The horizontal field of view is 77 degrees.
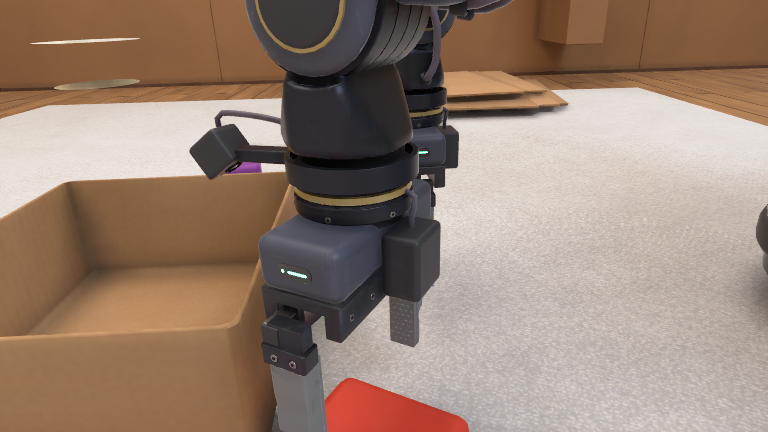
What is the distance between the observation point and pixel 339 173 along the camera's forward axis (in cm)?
22.2

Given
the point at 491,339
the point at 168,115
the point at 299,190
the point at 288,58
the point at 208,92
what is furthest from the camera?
the point at 208,92

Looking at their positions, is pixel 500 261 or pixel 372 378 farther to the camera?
pixel 500 261

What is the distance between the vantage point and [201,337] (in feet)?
0.917

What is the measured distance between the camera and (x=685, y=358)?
414 millimetres

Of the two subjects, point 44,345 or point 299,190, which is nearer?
point 299,190

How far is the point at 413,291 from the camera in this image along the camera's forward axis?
0.814 feet

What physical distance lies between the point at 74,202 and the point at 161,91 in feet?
5.687

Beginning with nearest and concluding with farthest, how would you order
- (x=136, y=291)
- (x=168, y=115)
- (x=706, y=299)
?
1. (x=706, y=299)
2. (x=136, y=291)
3. (x=168, y=115)

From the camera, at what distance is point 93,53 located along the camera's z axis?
219.0 cm

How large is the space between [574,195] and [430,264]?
59.5 centimetres

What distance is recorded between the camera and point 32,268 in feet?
1.577

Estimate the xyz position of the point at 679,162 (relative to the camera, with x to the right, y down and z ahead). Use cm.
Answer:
(56.0, -10.1, 92.2)

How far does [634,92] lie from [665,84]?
275 mm

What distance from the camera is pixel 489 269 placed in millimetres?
565

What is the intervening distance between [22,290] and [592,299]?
0.562 metres

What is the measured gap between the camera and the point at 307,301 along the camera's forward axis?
22.9 cm

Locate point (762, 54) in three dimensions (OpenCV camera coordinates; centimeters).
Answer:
(169.5, -72.3, 217.8)

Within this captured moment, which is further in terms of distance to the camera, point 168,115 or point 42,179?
point 168,115

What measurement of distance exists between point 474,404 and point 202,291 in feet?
1.062

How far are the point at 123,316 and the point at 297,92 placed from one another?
398 millimetres

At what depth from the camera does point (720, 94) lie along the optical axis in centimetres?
160.5

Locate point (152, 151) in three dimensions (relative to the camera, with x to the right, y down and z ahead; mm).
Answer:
(-534, -149, 1122)
